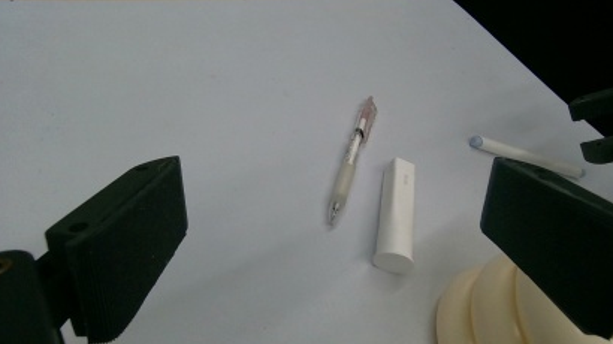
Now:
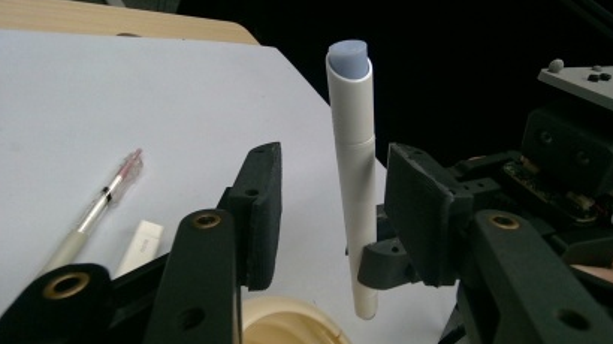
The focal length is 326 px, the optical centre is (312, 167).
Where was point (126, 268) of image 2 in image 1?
[397, 197]
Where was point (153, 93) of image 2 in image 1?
[364, 46]
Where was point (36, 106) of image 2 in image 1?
[289, 59]
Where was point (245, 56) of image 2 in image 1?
[427, 8]
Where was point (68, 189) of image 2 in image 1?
[328, 128]
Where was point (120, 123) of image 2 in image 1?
[348, 73]
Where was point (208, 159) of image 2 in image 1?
[422, 107]
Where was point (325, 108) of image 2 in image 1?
[513, 59]
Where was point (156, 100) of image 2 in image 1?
[368, 53]
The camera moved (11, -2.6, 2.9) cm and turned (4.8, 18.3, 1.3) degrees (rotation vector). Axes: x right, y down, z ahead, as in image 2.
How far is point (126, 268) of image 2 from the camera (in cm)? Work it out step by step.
Same point in image 1: (397, 197)
Lens distortion: small
Corrected for the turn = (397, 197) rotated by (-4.8, -18.3, -1.3) degrees = (292, 223)
Disparity in x = 292 - 126 = 166 px
Pixels from centre = 292 - 312 = -20 px
Depth = (focal length * move right - pixels from centre * move ahead) / disparity = (326 * 11 - (-20) * 2.9) / 166 = (3586 - (-58)) / 166 = 3644 / 166 = 22.0 cm
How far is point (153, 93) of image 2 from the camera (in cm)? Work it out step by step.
Same point in image 1: (364, 46)
Lens distortion: small
Corrected for the turn = (364, 46) rotated by (-4.8, -18.3, -1.3) degrees = (257, 76)
Disparity in x = 257 - 153 = 104 px
Pixels from centre = 257 - 312 = -55 px
Depth = (focal length * move right - pixels from centre * move ahead) / disparity = (326 * 11 - (-55) * 2.9) / 104 = (3586 - (-159.5)) / 104 = 3745.5 / 104 = 36.0 cm
